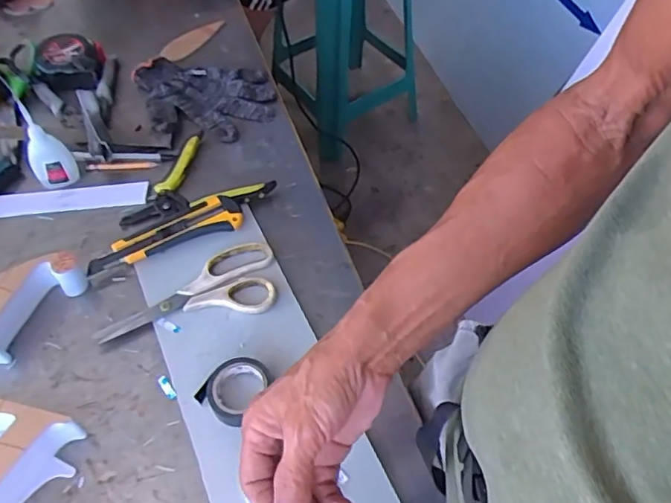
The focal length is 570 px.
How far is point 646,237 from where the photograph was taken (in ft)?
0.90

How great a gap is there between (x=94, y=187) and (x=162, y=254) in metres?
0.14

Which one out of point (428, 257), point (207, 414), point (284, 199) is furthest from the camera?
point (284, 199)

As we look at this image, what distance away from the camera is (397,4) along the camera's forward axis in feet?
7.16

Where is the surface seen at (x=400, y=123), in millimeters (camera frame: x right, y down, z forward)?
(203, -399, 1771)

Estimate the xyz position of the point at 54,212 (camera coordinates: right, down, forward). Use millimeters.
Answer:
(-321, -45, 648)

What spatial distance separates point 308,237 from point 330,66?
107.6 centimetres

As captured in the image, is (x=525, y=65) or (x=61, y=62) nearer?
(x=61, y=62)

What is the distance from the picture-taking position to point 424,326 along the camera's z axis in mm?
386

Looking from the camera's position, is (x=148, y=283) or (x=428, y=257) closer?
(x=428, y=257)

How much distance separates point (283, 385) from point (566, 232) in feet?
0.72

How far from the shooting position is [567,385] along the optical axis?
0.25 metres

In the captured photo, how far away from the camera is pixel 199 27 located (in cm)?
85.4

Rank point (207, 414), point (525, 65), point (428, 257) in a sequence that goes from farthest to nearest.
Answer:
point (525, 65), point (207, 414), point (428, 257)

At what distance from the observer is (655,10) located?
0.30 meters

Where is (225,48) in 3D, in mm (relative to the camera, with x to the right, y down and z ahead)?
(-160, -296, 827)

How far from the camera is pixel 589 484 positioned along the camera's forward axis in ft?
0.75

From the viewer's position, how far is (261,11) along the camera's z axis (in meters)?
1.27

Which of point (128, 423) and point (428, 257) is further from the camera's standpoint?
point (128, 423)

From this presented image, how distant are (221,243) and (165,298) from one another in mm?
81

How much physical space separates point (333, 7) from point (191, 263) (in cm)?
106.4

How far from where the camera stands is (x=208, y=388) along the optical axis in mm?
502

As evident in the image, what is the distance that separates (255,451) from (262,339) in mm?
179
